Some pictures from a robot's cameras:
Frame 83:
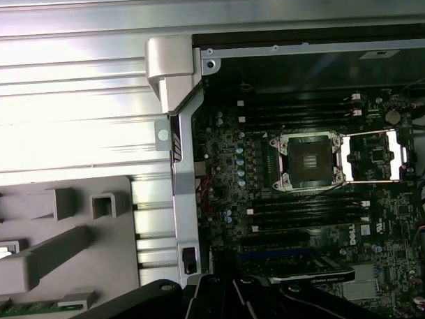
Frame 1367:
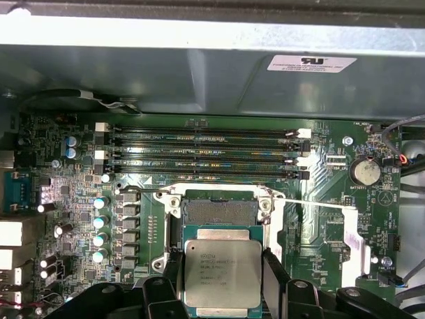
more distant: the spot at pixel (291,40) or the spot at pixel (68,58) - the spot at pixel (68,58)
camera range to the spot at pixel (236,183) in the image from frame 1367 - 21.9 centimetres
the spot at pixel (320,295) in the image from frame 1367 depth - 10.9 centimetres
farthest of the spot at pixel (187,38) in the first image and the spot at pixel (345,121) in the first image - the spot at pixel (345,121) in the first image
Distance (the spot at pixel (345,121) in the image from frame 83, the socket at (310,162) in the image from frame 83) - 7.1 centimetres
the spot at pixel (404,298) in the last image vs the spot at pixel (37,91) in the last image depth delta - 3.6 centimetres
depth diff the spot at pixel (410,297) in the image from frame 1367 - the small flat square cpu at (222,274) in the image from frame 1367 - 4.6 centimetres
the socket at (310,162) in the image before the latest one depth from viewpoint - 36.0 centimetres
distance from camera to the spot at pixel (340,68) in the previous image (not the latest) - 27.9 centimetres
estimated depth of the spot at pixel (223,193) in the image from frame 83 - 35.4 centimetres
